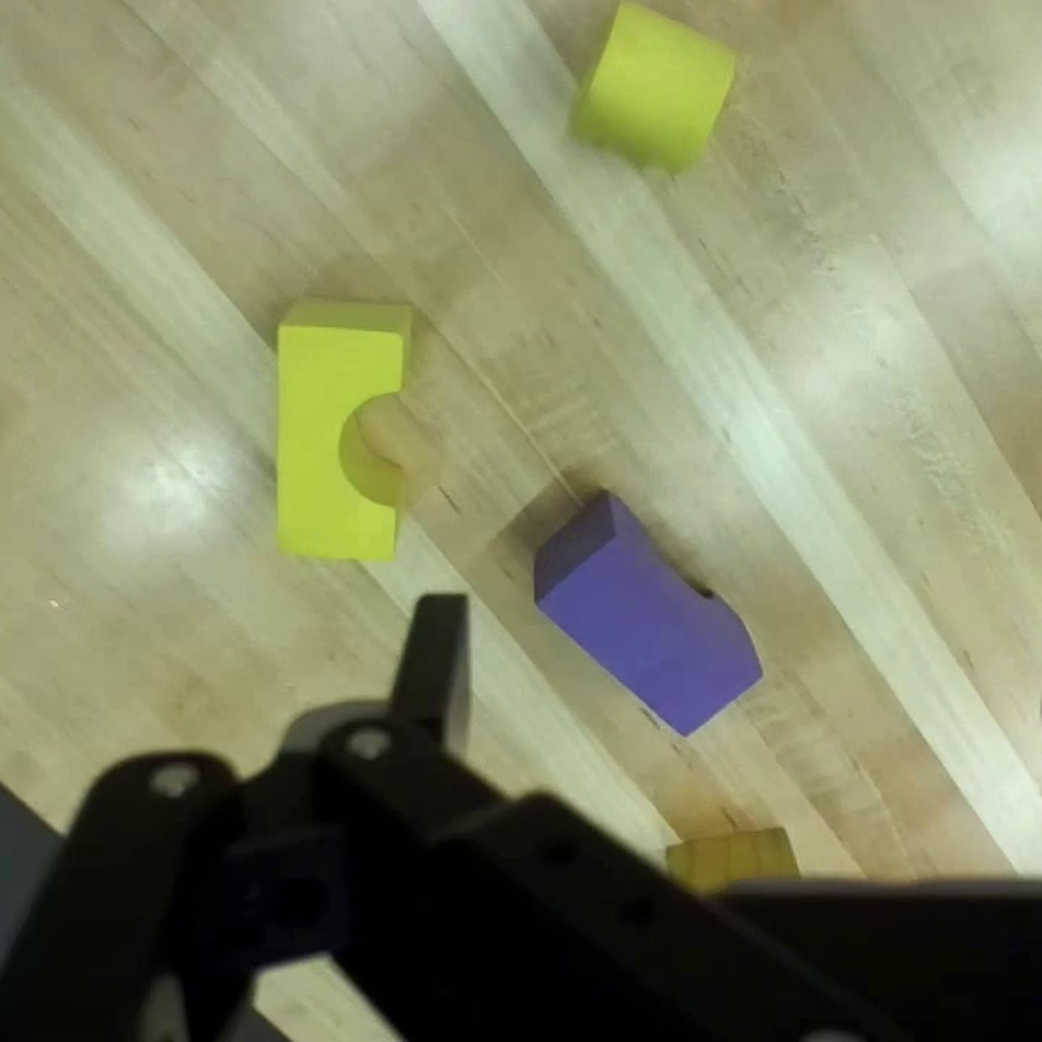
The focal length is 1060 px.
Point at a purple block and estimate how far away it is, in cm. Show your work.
Location: (651, 623)
Endpoints: (554, 531), (731, 704)
Size in pixels = √((731 - 554)² + (704 - 531)²) = 248 px
Real size ≈ 8.5 cm
Distance = focal length × real size / size in pixels = 1060 × 8.5 / 248 = 36.3 cm
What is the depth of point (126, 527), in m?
0.374
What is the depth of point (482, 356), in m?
0.354
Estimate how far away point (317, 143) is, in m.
0.326
